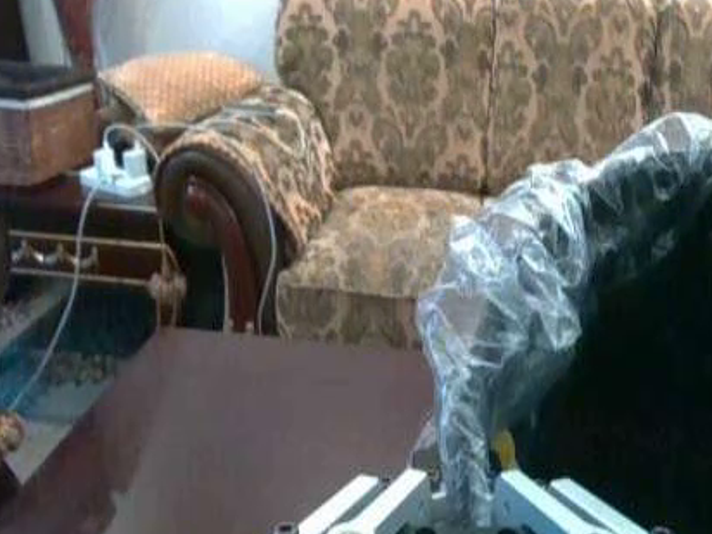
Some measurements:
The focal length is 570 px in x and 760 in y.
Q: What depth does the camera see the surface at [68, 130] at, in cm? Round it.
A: Roughly 182 centimeters from the viewpoint.
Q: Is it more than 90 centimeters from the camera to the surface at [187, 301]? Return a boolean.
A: True
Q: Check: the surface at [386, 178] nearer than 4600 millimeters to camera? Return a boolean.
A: True
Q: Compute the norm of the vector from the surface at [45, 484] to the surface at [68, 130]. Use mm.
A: Looks like 1225 millimeters.
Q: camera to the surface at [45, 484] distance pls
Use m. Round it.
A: Maybe 0.82 meters.
